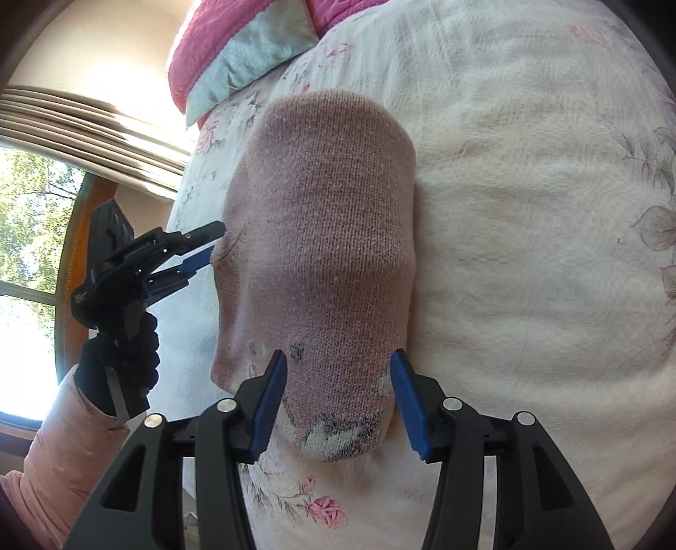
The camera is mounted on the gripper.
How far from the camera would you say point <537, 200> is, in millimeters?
I'd estimate 124 millimeters.
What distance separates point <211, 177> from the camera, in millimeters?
Around 428 millimeters.
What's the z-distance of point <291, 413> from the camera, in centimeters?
That's 15.2 centimeters.
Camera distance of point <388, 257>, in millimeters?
It's about 134 millimeters away.
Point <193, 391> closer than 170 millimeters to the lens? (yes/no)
No.
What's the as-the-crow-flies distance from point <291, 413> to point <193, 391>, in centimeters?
Straight line: 28.0 centimeters.
